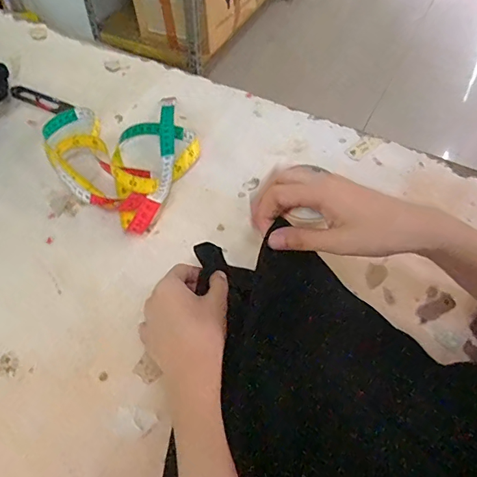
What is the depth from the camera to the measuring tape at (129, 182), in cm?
53.7
